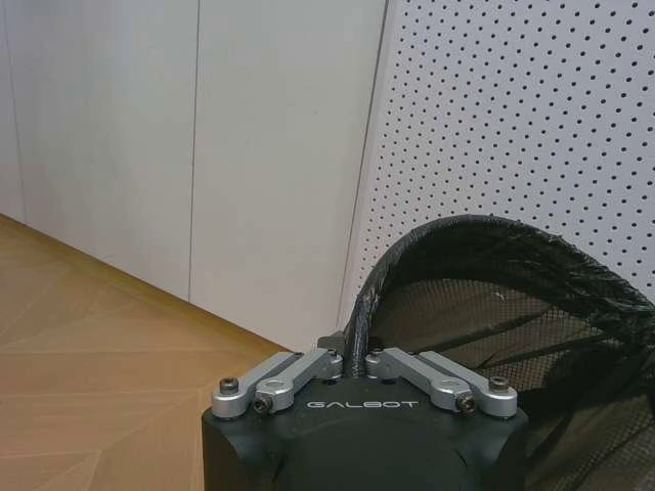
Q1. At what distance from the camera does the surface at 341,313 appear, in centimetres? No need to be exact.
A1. 74cm or so.

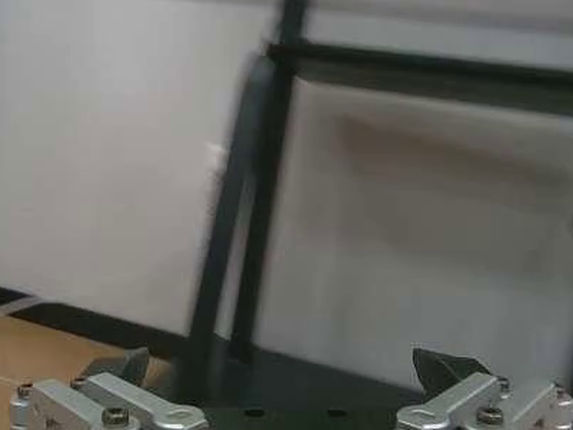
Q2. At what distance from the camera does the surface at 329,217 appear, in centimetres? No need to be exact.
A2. 101cm or so.

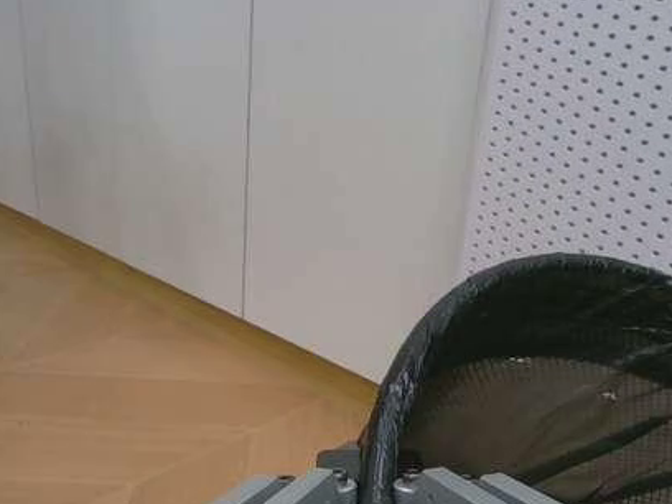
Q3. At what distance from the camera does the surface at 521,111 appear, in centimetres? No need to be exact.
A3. 70cm or so.

